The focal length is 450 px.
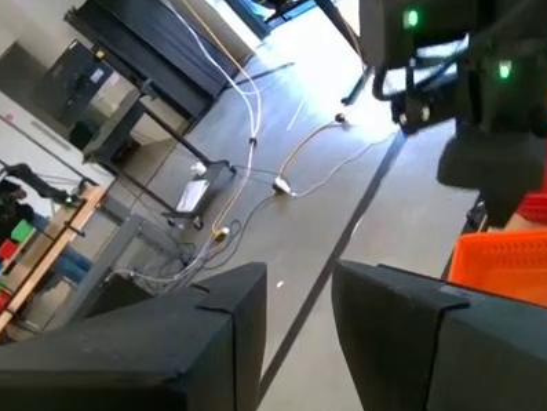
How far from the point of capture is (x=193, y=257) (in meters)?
3.030

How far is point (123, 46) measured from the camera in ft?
13.927

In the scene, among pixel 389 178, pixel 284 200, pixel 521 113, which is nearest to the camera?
pixel 521 113

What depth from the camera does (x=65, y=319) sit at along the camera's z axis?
245.1 centimetres

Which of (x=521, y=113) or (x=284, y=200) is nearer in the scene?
(x=521, y=113)

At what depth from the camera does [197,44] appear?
451.9cm

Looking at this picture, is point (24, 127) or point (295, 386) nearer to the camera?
point (295, 386)

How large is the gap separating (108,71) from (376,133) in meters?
1.806

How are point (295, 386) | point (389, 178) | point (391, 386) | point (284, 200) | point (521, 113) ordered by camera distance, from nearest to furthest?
1. point (391, 386)
2. point (521, 113)
3. point (295, 386)
4. point (389, 178)
5. point (284, 200)

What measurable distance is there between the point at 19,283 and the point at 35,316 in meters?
0.395

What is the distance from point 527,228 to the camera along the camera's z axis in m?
0.525

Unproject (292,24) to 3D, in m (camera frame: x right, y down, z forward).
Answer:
(0.191, -1.862, 4.579)

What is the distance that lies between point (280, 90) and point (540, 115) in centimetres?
366.6

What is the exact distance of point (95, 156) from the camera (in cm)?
289.5

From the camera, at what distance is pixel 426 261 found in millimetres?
1726

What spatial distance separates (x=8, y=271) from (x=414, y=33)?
2.733 meters

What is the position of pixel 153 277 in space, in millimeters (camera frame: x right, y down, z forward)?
(-818, 492, 2986)

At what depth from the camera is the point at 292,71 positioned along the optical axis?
394.2cm

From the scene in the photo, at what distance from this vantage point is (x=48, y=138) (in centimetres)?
396.8

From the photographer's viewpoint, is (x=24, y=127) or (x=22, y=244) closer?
(x=22, y=244)

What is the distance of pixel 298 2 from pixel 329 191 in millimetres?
1197

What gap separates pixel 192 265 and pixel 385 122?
1.529 meters

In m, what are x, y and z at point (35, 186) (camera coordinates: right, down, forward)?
(-1.517, -0.118, 2.753)
